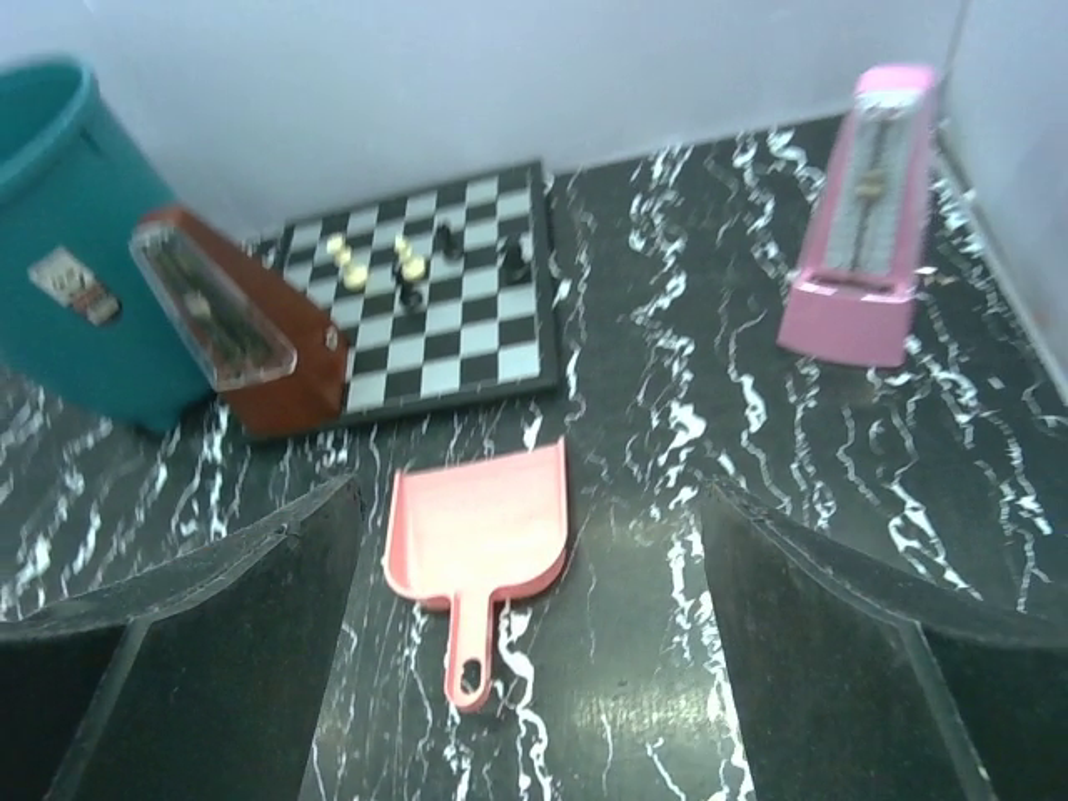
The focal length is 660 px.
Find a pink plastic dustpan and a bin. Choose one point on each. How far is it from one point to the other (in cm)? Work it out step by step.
Pink plastic dustpan: pixel (476, 538), depth ~ 50.4 cm
Bin: pixel (87, 332), depth ~ 53.2 cm
Offset across the image ~ 36.1 cm
Depth offset = 53.2 - 50.4 = 2.8 cm
Distance = sqrt(offset across the image**2 + depth offset**2) = sqrt(36.1**2 + 2.8**2) = 36.2 cm
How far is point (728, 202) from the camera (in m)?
0.643
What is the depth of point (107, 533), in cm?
60.5
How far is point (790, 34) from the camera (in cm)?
62.2
